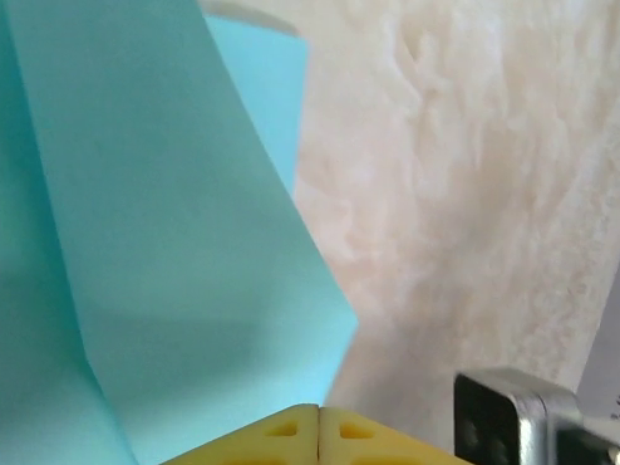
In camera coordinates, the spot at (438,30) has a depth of 16cm.
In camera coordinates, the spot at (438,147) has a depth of 17cm.
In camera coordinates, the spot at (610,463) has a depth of 13cm.
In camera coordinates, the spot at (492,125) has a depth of 20cm.
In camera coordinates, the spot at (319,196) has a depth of 13cm.
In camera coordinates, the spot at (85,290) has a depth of 8cm.
